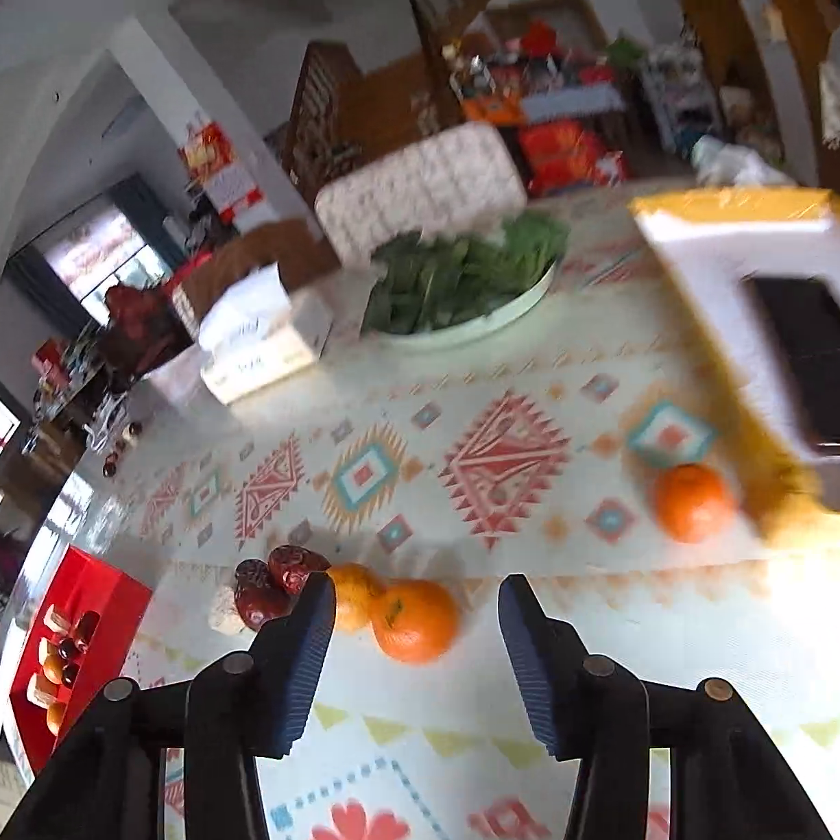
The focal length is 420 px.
(1) I need the width of the orange near (x=414, y=620).
(A) 4 cm (B) 1 cm (C) 7 cm (D) 2 cm
Solution: A
(2) In terms of depth, which comes first from the camera: the tissue box near (x=243, y=366) or the dark fruit near (x=292, y=564)?
(A) the tissue box (B) the dark fruit
Solution: B
